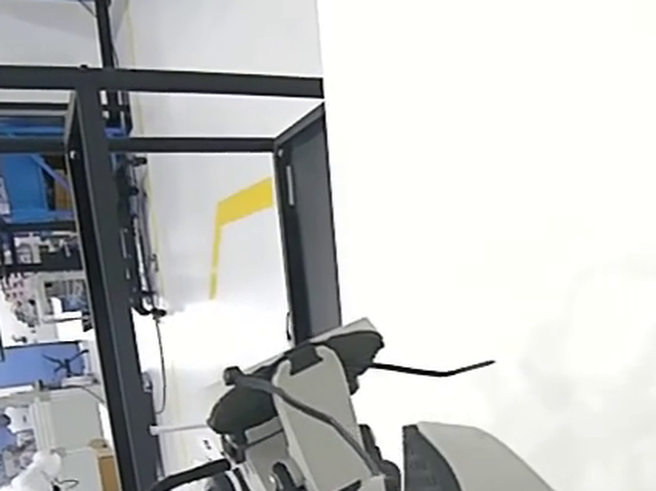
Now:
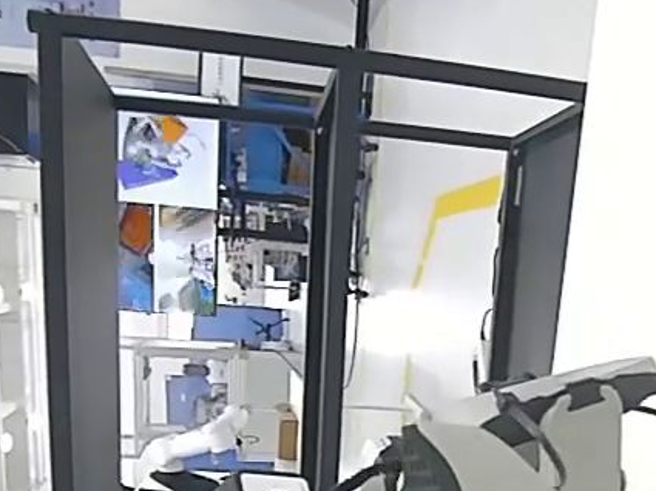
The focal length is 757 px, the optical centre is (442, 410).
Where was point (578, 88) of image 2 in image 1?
[317, 85]
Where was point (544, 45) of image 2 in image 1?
[301, 38]
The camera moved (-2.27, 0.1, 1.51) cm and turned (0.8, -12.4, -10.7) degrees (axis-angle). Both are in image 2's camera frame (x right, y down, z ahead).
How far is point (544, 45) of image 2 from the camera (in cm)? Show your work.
In image 1: (301, 38)
Lens distortion: too large to triangulate
Estimated depth ≈ 190.3 cm
